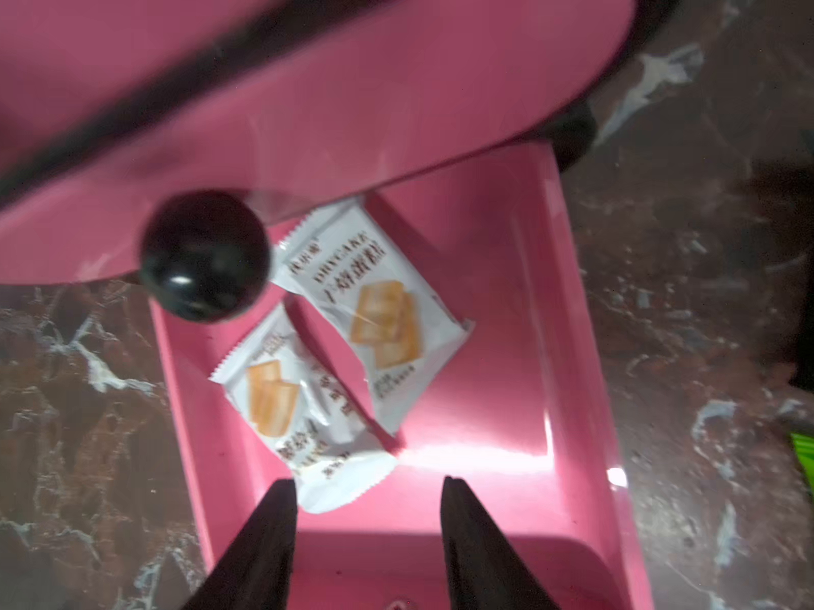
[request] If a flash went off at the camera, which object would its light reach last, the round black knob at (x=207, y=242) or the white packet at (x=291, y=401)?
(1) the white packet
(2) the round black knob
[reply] (1)
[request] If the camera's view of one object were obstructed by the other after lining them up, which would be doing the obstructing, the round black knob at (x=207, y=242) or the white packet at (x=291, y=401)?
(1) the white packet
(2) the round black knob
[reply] (2)
